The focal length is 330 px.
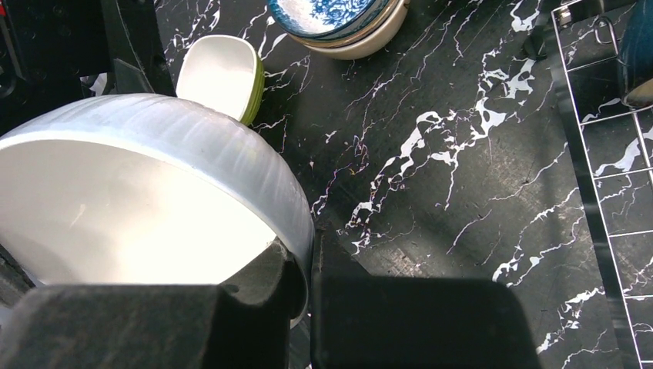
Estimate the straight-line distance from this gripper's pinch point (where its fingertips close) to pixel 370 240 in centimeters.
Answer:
18.4

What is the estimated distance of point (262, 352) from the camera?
56 mm

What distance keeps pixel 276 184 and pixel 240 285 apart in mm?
34

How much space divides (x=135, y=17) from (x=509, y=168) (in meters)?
0.283

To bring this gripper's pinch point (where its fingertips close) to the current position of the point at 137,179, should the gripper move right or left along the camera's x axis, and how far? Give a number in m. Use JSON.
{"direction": "left", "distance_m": 0.068}

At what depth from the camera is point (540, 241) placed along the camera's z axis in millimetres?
267

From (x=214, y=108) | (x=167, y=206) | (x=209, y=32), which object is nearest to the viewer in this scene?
(x=167, y=206)

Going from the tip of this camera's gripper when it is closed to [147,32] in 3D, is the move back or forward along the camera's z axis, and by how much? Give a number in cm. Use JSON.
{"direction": "forward", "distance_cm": 2.4}

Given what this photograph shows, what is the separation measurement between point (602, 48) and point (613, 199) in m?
0.118

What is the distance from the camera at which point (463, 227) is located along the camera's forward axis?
0.291 meters

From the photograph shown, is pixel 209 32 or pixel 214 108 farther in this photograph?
pixel 209 32

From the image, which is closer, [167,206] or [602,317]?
[167,206]

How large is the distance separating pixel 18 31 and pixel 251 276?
0.156m

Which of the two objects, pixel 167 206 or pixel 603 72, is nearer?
pixel 167 206

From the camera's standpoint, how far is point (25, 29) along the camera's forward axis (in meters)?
0.144

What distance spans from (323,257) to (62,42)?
0.165 meters

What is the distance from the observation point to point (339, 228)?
337 mm

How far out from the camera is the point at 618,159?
0.820ft

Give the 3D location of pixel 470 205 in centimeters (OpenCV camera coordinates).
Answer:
(12.5, 1.5, 28.9)

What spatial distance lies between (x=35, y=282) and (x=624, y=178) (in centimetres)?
35.9

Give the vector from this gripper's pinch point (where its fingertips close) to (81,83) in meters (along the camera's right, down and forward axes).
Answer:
(-0.125, -0.074, 0.028)

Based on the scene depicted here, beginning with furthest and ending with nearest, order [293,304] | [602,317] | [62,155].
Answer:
[602,317] > [62,155] > [293,304]

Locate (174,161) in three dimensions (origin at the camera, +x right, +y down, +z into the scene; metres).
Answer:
(-0.038, -0.006, 0.082)

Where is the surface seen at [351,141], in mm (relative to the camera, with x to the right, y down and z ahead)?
(25, -46, 336)

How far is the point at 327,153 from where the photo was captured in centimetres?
34.6

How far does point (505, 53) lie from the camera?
285 millimetres

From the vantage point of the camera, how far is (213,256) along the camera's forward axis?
5.18 inches
